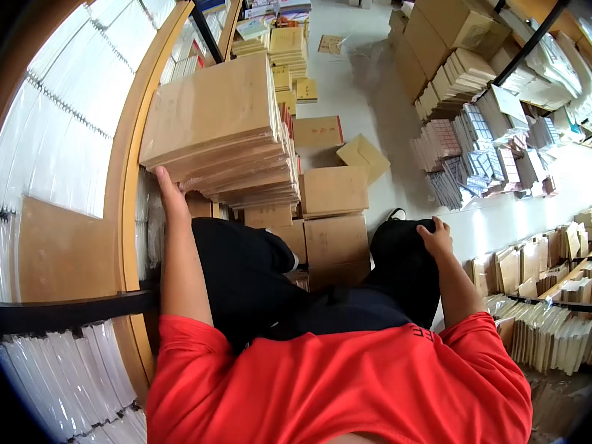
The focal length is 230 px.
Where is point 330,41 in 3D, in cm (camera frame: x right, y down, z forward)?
(23.7, -137.1, 131.5)

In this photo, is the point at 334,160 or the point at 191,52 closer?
the point at 191,52

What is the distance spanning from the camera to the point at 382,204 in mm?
1125

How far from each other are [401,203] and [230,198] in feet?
2.876

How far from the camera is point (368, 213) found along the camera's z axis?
3.653ft

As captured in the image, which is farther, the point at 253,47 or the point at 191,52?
the point at 253,47

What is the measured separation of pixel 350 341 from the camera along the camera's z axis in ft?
0.939

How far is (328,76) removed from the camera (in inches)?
53.11

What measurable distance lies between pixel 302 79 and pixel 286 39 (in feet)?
0.980

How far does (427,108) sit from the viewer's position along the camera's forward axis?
1.043 metres

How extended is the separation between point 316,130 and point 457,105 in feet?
2.728

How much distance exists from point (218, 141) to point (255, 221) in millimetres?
572

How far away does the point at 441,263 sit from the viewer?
0.462 meters

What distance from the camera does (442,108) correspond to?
0.952 metres

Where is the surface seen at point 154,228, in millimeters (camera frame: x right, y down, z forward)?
(-363, 21, 502)

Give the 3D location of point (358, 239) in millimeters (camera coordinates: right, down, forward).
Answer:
(256, 72, 912)

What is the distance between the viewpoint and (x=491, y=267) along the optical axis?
3.063ft

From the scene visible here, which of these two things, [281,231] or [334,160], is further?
[334,160]

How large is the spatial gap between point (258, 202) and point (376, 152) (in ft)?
2.351

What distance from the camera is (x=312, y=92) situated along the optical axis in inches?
49.00

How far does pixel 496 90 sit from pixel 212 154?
127.9 centimetres
